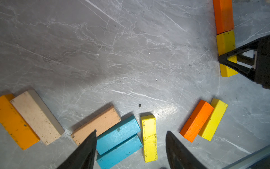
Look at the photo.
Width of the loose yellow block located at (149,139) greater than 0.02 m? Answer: Yes
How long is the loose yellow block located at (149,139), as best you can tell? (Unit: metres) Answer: 0.09 m
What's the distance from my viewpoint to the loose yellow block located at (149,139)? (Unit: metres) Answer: 0.20 m
